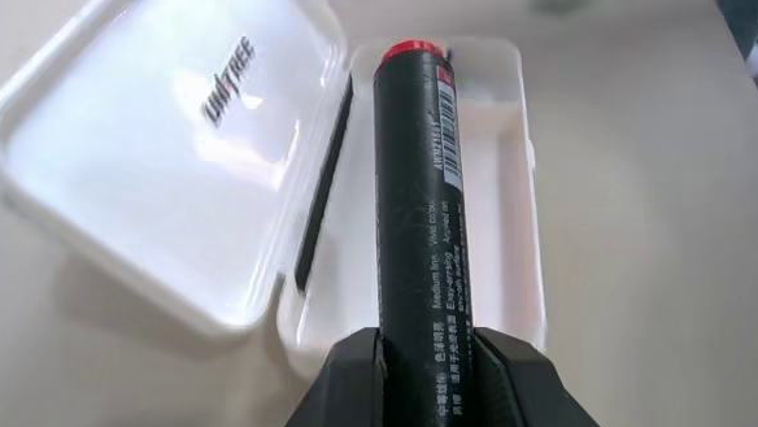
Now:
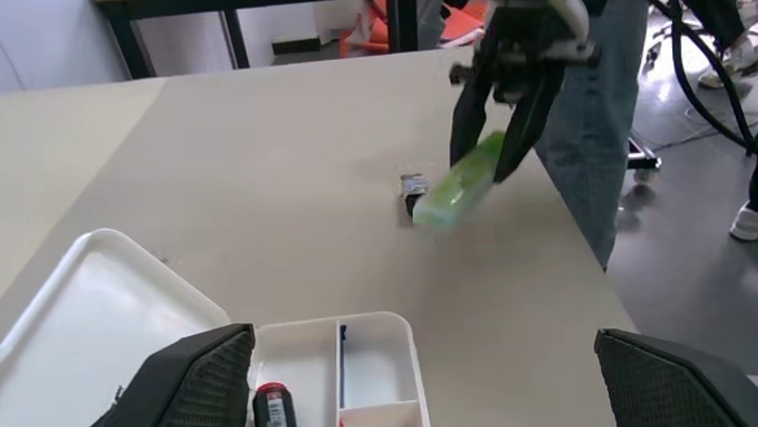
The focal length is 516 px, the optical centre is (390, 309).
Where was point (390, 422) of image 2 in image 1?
[488, 131]
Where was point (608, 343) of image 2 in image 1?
on the gripper
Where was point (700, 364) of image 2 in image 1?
on the gripper
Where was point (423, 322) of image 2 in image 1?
[529, 66]
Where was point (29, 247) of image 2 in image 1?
out of view
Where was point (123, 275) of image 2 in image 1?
out of view
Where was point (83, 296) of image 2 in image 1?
out of view
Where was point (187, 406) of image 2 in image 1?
on the gripper
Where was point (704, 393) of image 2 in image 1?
on the gripper
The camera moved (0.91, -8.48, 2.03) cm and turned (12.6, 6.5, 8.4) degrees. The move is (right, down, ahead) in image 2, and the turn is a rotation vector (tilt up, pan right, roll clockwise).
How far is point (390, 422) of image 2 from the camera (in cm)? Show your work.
In image 1: (488, 131)
Lens distortion: small
Without the rotation = (488, 131) rotated by (-12.6, -6.5, -8.4) degrees = (408, 245)
Parallax in y = 245 - 422 = -177 px
Pixels from centre = 245 - 309 = -64 px
Depth = (focal length * move down - pixels from centre * move ahead) / parallax = (516 * (-8.48) - (-64) * 2.03) / (-177) = (-4375.68 - (-129.92)) / (-177) = -4245.76 / (-177) = 24.0 cm
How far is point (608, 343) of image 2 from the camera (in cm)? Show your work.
In image 1: it moves with the camera, so can't triangulate
Depth by eye ≈ 9.9 cm
